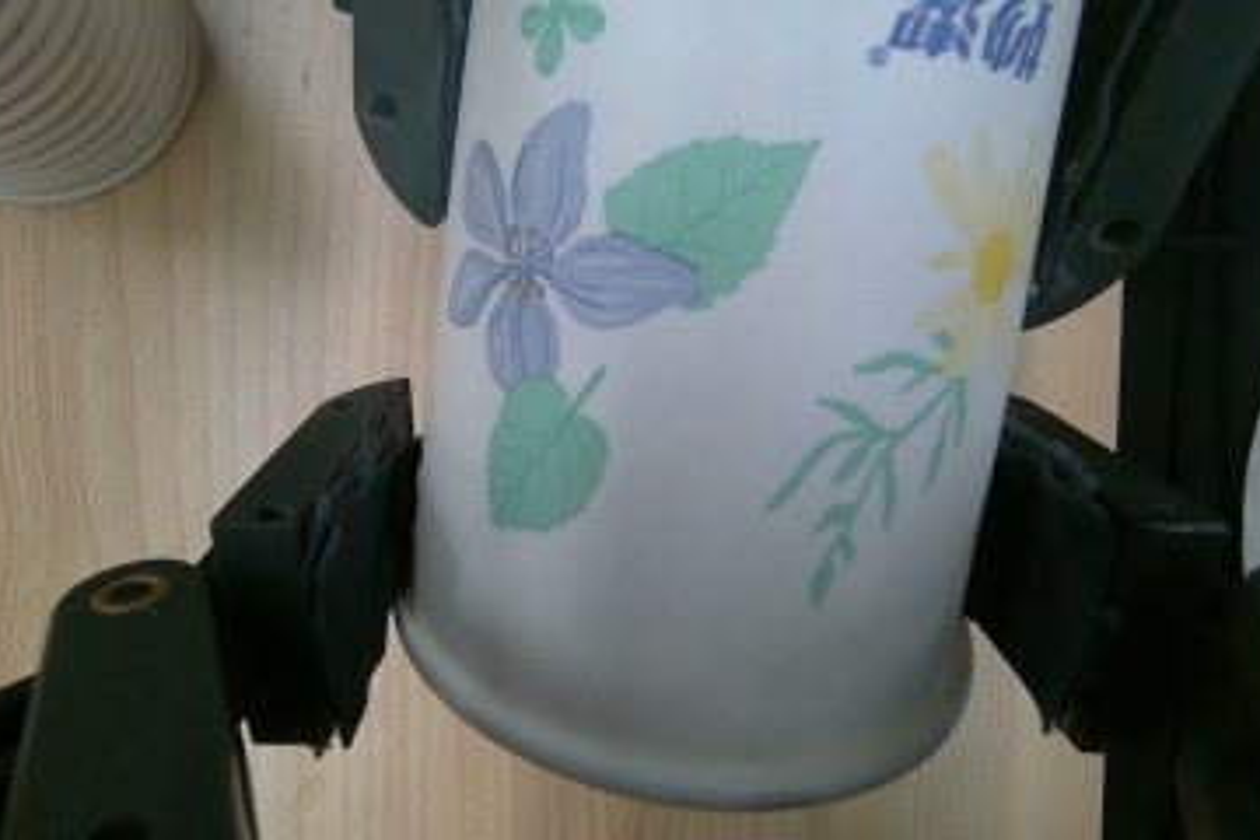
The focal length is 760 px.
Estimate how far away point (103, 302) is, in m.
0.176
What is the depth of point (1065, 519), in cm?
6.8
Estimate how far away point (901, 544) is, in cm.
5.9
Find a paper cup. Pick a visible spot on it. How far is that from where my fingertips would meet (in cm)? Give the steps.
Where the fingertips would meet: at (659, 433), depth ≈ 11.2 cm
Paper cup: at (754, 169), depth ≈ 5.1 cm
Forward = object depth - fingertip depth = 5.1 - 11.2 = -6.1 cm
Right of the fingertips ≈ 0.1 cm
Down from the fingertips ≈ -1.9 cm
Straight-line distance = √(forward² + right² + down²) = √((-6.1)² + 0.1² + (-1.9)²) = 6.4 cm
